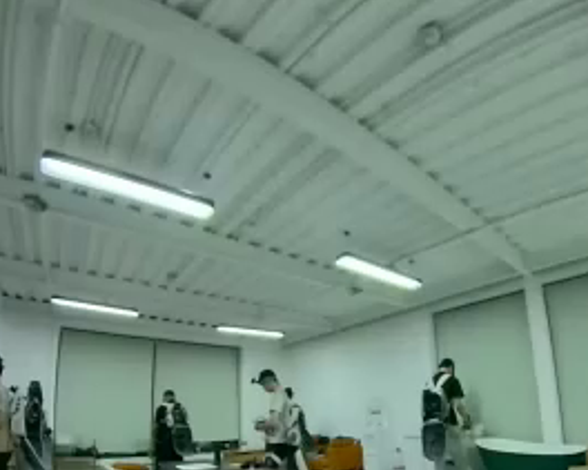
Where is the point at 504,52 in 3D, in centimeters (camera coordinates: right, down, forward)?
(101.1, -105.3, 155.3)

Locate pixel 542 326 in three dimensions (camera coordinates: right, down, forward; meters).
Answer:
(2.942, 0.984, 3.197)

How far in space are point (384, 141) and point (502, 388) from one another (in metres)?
3.391

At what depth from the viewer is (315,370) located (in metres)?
6.274

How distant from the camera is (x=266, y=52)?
185.2cm

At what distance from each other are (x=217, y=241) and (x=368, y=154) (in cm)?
191.8

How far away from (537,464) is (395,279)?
2525mm

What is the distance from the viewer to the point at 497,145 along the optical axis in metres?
2.154

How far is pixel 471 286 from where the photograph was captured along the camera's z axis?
401.1 cm

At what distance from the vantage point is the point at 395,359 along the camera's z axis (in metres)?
4.844

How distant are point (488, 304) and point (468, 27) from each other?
3.608 meters

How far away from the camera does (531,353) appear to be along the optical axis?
10.566ft

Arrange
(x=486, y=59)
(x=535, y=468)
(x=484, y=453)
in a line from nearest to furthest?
(x=486, y=59)
(x=535, y=468)
(x=484, y=453)

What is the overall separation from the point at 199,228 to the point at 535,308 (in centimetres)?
393.6

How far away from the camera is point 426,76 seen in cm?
183.0

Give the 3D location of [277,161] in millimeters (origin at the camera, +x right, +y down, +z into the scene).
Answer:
(-129, -535, 2620)

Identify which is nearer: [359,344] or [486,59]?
[486,59]

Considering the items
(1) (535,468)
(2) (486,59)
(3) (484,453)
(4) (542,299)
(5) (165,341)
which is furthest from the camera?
(5) (165,341)

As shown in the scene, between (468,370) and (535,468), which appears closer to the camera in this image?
(535,468)

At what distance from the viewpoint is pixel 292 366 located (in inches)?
268.09

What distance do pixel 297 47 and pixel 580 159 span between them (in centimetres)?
213.2

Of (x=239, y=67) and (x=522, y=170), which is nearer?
(x=239, y=67)

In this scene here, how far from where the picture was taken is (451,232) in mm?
3235
